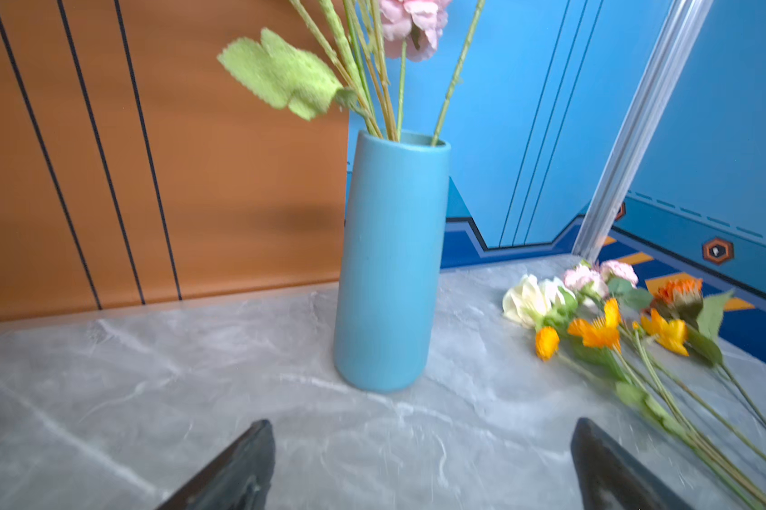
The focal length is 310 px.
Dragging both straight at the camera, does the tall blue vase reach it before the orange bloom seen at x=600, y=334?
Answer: yes
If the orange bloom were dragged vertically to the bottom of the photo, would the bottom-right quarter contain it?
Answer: yes
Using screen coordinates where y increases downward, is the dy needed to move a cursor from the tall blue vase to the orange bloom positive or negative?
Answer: positive
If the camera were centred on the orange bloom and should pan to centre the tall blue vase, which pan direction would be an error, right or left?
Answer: right
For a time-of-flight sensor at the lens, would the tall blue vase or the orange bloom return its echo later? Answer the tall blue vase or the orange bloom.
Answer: the orange bloom
